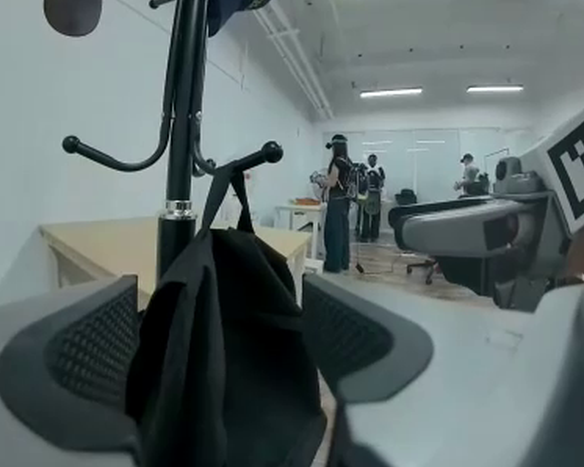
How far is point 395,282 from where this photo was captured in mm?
2634

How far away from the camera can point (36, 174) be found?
24.29 inches

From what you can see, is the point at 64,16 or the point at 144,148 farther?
the point at 144,148

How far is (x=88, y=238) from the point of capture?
0.72 m

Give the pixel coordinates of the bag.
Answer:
(226,381)

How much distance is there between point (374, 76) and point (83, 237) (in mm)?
5880

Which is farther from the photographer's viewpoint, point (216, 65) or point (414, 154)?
point (414, 154)

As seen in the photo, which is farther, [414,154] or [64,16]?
[414,154]

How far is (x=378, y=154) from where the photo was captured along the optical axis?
5341mm

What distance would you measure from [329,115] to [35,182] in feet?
18.04

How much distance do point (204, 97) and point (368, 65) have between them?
4.34 m

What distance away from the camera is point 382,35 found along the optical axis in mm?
3342

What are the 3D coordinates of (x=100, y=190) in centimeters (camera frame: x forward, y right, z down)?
(96.4, -99.1, -17.7)

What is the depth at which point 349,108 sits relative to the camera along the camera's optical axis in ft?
17.30

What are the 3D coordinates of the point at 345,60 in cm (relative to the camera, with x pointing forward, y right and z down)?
(412.8, 131.4, -340.7)

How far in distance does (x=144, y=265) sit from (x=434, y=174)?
237.24 inches

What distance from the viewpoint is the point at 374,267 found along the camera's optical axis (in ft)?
10.45

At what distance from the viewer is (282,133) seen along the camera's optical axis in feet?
11.44
